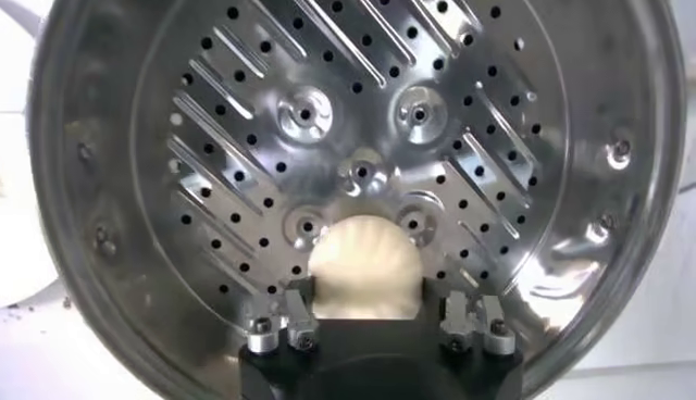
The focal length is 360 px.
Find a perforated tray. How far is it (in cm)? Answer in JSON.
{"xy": [359, 141], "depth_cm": 22.6}
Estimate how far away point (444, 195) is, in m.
0.239
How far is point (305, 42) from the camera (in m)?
0.207
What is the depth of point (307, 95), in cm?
21.5
